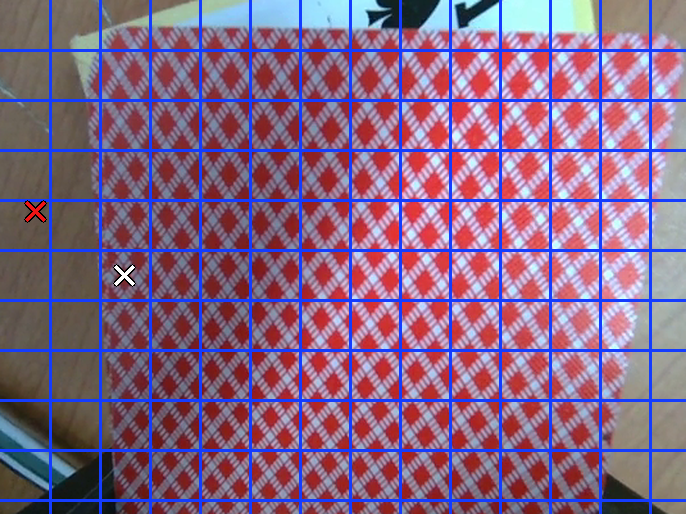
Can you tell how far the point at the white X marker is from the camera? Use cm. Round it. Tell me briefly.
Its depth is about 6 cm.
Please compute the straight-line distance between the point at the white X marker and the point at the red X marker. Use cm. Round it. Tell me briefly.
They're about 8 cm apart.
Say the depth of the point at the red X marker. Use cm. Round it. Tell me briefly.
About 12 cm.
